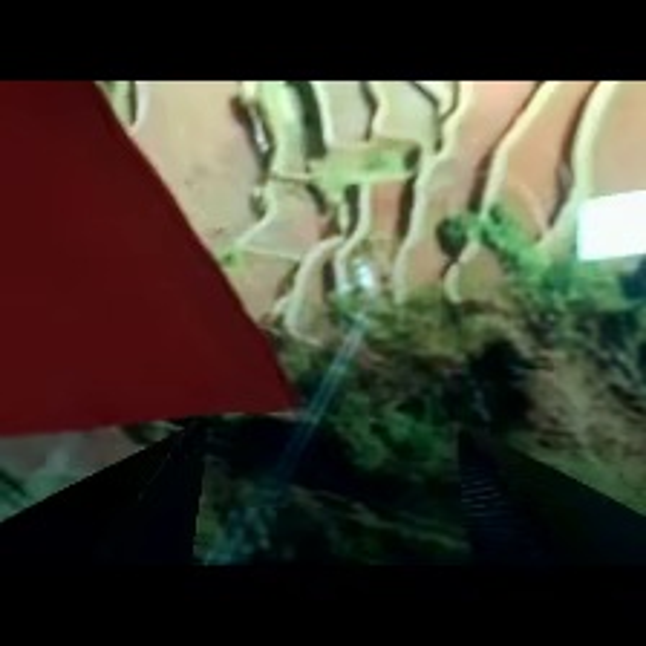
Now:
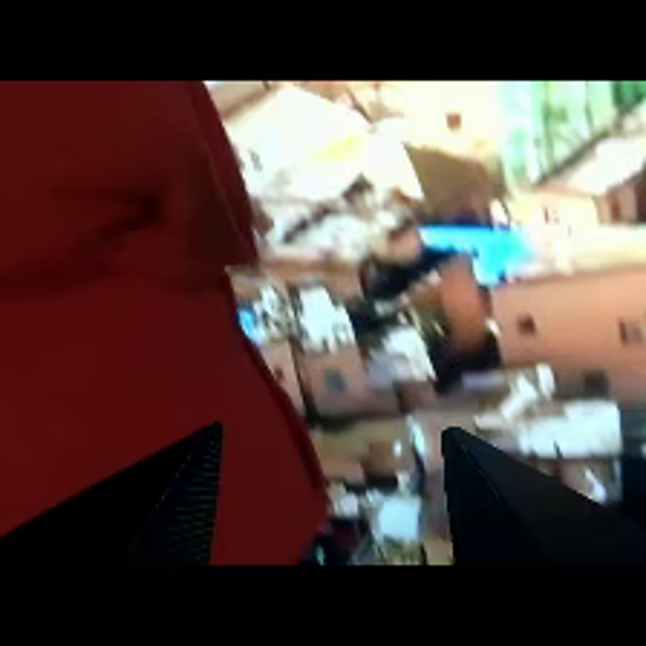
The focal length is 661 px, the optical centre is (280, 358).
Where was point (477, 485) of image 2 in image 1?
on the gripper
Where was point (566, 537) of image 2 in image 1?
on the gripper
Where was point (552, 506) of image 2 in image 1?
on the gripper
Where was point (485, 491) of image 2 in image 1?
on the gripper
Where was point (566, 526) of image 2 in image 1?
on the gripper
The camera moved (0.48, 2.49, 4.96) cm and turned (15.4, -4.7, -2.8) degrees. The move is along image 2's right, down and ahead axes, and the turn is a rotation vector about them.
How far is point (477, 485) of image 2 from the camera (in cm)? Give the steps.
In image 1: it moves with the camera, so can't triangulate
Depth by eye ≈ 15.0 cm
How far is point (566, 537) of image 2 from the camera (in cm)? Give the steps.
In image 1: it moves with the camera, so can't triangulate
Depth by eye ≈ 11.5 cm
